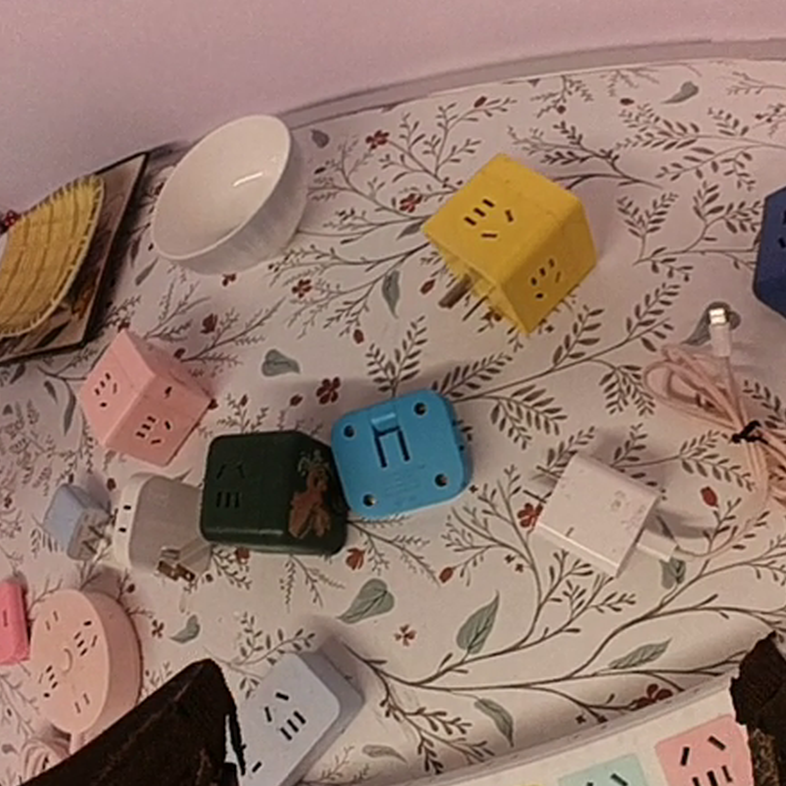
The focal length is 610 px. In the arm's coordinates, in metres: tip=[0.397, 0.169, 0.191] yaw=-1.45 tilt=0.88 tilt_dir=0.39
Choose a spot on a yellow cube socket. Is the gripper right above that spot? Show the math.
Yellow cube socket: pixel (509, 240)
Going straight down, the gripper lands at: (610, 650)
Offset right in the image ~ -0.023 m
Offset up in the image ~ 0.181 m
Image right, in the arm's axes = (cos(yaw), sin(yaw)) = (cos(-1.45), sin(-1.45)) = (0.121, -0.993)
Image up, in the arm's axes = (-sin(yaw), cos(yaw)) = (0.993, 0.121)
Move = offset right * image right + offset up * image up = -0.023 * (0.121, -0.993) + 0.181 * (0.993, 0.121) = (0.177, 0.045) m
Target = tip + move = (0.397, 0.169) + (0.177, 0.045) = (0.574, 0.214) m
Distance to move = sqrt(0.177**2 + 0.045**2) = 0.183 m
Lined up (within 0.02 m)? 0.183 >= 0.02, so no
